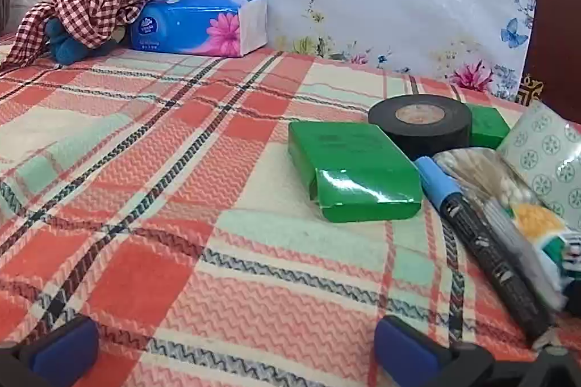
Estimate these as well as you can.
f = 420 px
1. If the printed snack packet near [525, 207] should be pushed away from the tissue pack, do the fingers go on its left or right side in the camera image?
left
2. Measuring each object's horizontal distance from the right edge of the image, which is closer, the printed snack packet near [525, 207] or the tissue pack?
the printed snack packet
